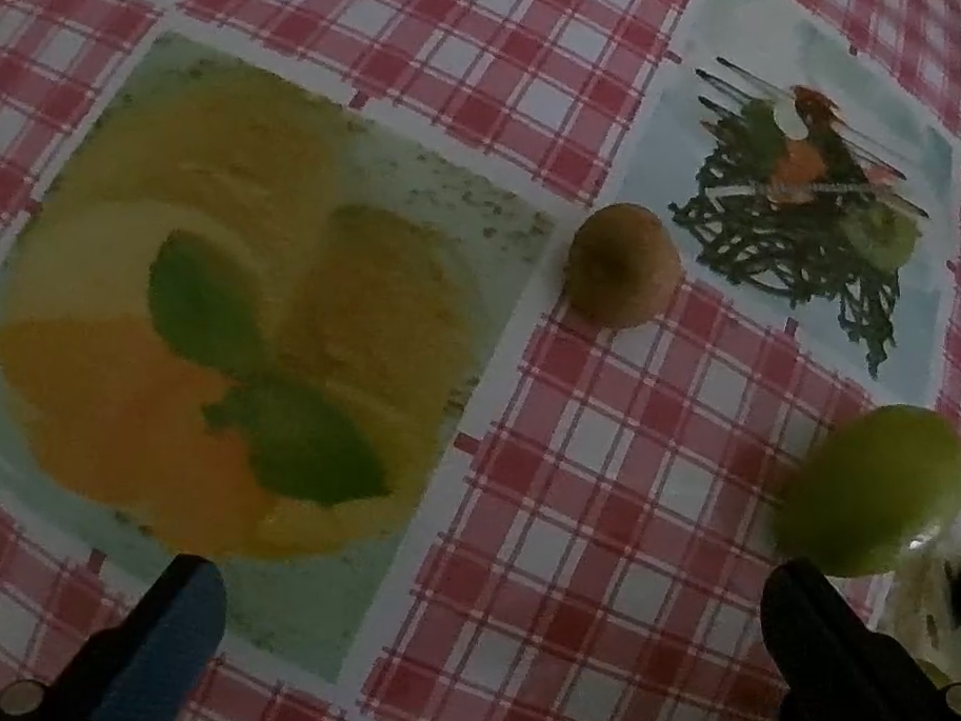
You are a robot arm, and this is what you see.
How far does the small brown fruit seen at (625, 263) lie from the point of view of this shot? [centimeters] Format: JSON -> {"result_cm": 12.8}
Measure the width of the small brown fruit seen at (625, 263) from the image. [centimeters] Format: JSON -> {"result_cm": 2.4}
